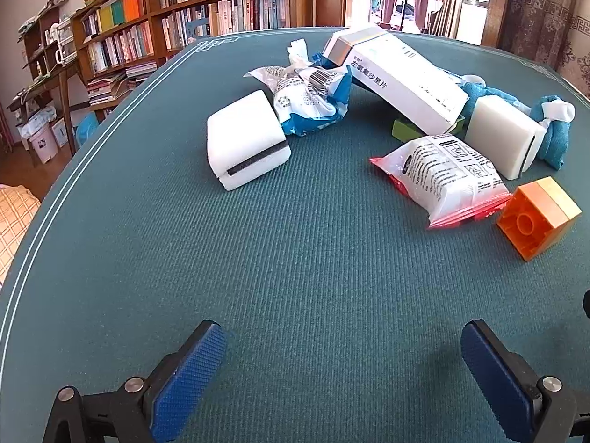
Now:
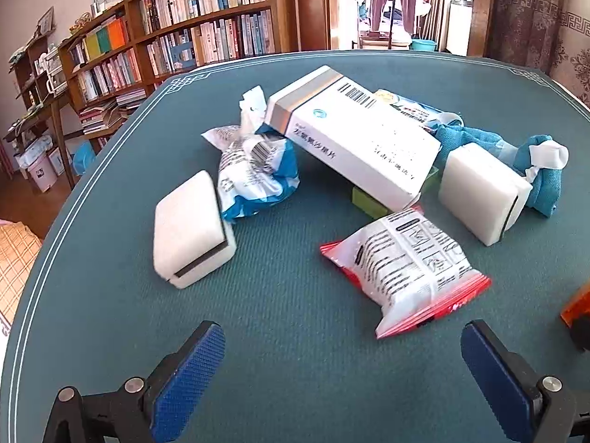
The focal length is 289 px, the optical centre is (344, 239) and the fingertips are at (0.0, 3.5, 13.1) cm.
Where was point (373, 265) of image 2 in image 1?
[423, 166]
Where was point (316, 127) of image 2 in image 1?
[372, 60]
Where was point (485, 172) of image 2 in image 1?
[509, 114]
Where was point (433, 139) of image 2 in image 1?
[461, 90]
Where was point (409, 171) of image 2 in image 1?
[446, 106]
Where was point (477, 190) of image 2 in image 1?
[501, 128]
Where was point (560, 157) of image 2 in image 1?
[568, 113]
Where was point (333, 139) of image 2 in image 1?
[386, 71]
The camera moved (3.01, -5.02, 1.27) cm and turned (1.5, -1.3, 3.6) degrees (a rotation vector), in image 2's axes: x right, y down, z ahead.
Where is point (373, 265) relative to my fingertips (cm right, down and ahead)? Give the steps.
Match in image 1: (423, 166)
Lens distortion: small
Without the rotation = (423, 166) rotated by (-1.5, 1.3, -3.6) degrees = (425, 169)
Parallax in y = 169 - 265 = -96 px
Pixels from centre = 169 - 239 = -70 px
Depth = (focal length × move down - pixels from centre × move ahead) / parallax = (289 × (-5.02) - (-70) × 1.27) / (-96) = (-1450.78 - (-88.9)) / (-96) = -1361.88 / (-96) = 14.2 cm
Right of the camera = (x - centre x) × depth / focal length = (373 - 344) × 14.2 / 289 = 1.4 cm
Down from the camera = (y - centre y) × depth / focal length = (265 - 239) × 14.2 / 289 = 1.3 cm
From the fingertips = (right, down, depth) - fingertips = (1.4, 1.3, 14.2) - (0.0, 3.5, 13.1) = (1.4, -2.2, 1.1) cm
Would the fingertips close on that exact spot? no
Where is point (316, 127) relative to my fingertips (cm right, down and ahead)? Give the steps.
Match in image 1: (372, 60)
Lens distortion: too large to triangulate
Depth by eye ≈ 15.0 cm
Right of the camera ≈ -1.5 cm
Down from the camera ≈ -6.2 cm
From the fingertips = (right, down, depth) - fingertips = (-1.5, -6.2, 15.0) - (0.0, 3.5, 13.1) = (-1.5, -9.7, 1.9) cm
Would the fingertips close on that exact spot? no
